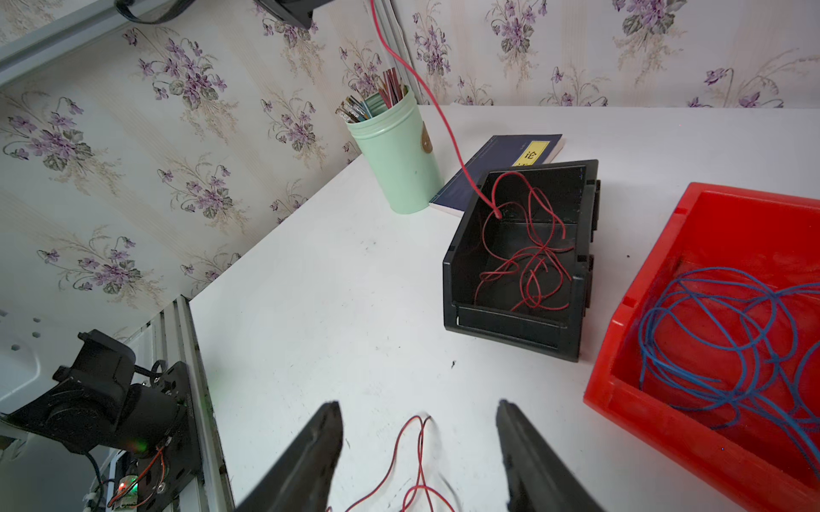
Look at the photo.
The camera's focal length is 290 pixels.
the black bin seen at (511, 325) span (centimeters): 18.3
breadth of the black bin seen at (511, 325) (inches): 4.9
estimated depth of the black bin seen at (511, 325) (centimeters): 25.6
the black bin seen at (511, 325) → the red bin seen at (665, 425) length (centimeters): 11.1
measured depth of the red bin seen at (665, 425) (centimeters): 17.8
